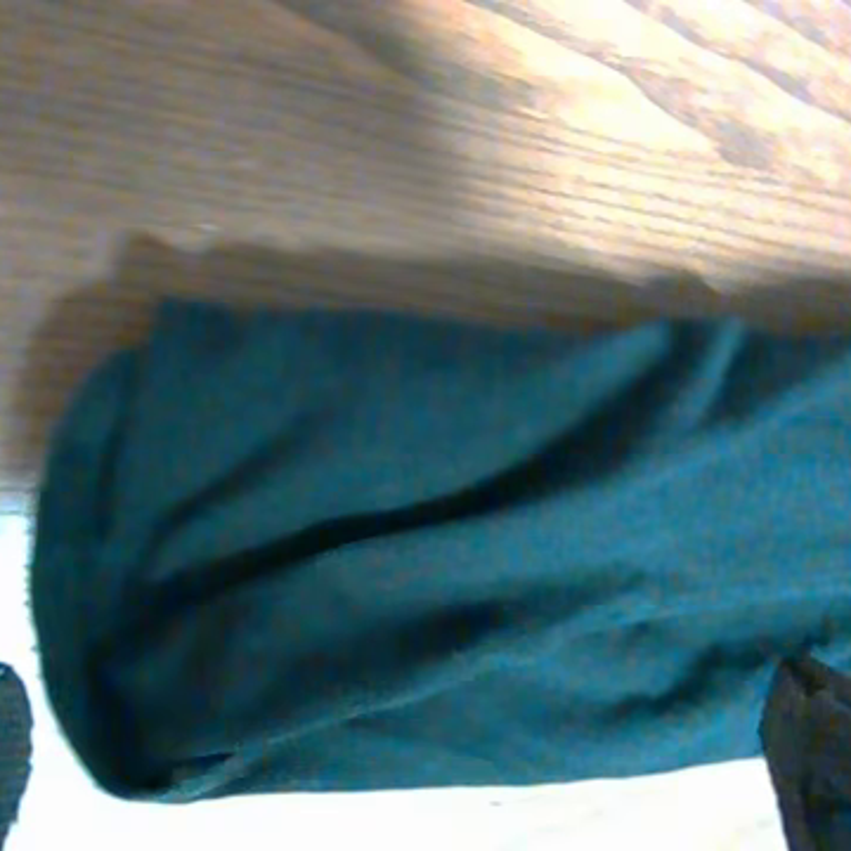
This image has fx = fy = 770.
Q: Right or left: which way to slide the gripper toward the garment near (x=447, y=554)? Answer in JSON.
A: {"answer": "right"}
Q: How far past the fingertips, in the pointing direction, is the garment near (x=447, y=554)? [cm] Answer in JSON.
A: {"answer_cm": 6.6}
